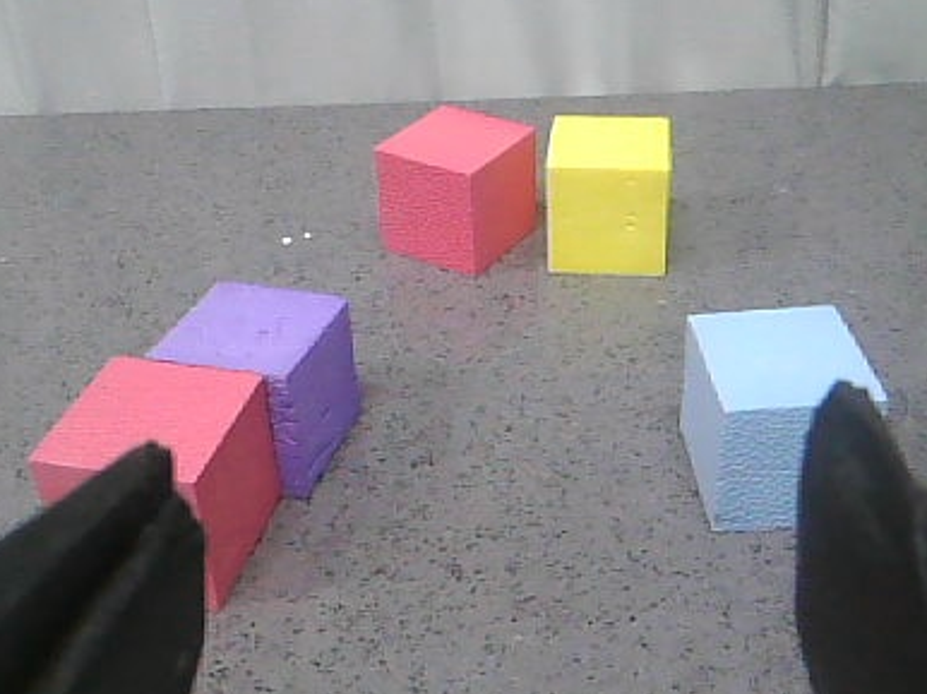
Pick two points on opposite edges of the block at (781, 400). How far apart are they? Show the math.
Actual span ≈ 8.2 cm
Endpoints: (775, 311), (791, 526)
Span in the image = sqrt((791 - 775)^2 + (526 - 311)^2) = 216 px
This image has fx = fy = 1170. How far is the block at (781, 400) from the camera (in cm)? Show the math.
Distance = focal length * actual span / span in the image = 1170 * 8.2 / 216 = 44.4 cm
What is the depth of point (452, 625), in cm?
41.0
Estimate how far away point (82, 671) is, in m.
0.085
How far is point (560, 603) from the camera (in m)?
0.416
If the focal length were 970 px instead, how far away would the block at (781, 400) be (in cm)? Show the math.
Distance = focal length * actual span / span in the image = 970 * 8.2 / 216 = 36.8 cm
